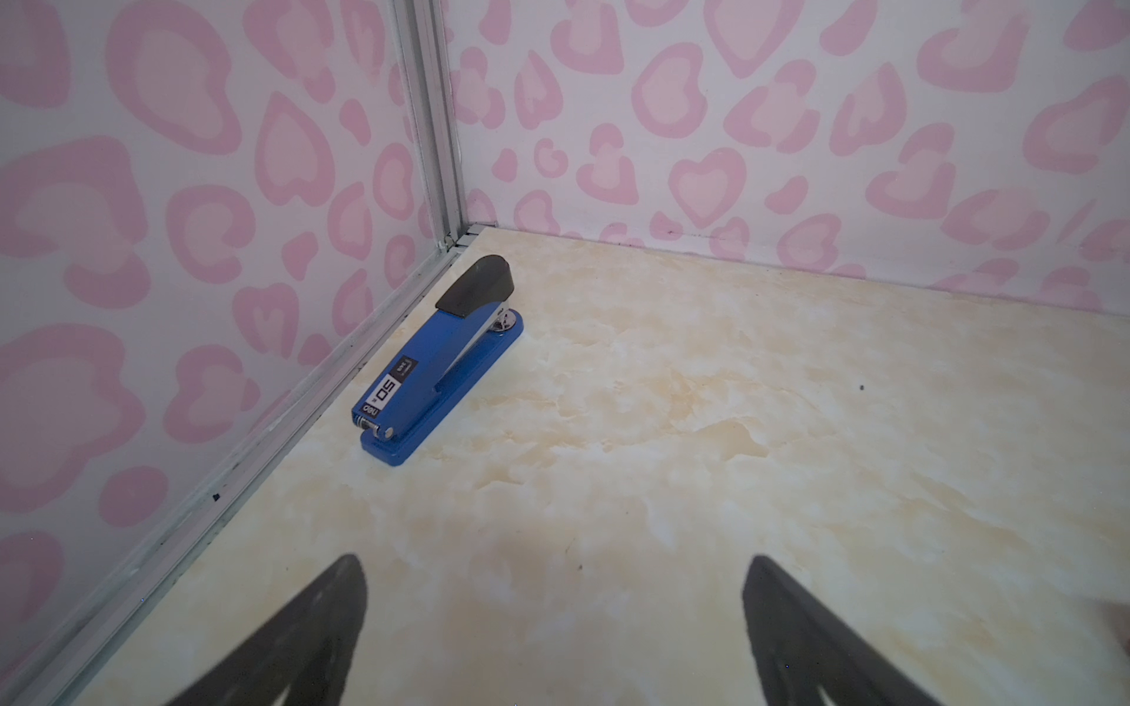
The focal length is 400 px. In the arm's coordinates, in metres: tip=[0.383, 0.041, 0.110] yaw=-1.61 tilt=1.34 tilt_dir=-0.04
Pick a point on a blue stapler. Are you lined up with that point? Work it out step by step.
Blue stapler: pixel (472, 327)
Spot straight below the gripper: (547, 693)
Error right in the image ≈ -0.054 m
Error up in the image ≈ 0.182 m
Image right, in the arm's axes = (cos(yaw), sin(yaw)) = (cos(-1.61), sin(-1.61)) = (-0.039, -0.999)
Image up, in the arm's axes = (-sin(yaw), cos(yaw)) = (0.999, -0.039)
Move = error right × image right + error up × image up = -0.054 × (-0.039, -0.999) + 0.182 × (0.999, -0.039) = (0.184, 0.047) m
Goal = tip + move = (0.383, 0.041) + (0.184, 0.047) = (0.567, 0.088) m
Distance to move = √(0.184² + 0.047²) = 0.190 m
Lined up (within 0.02 m)? 0.190 ≥ 0.02, so no
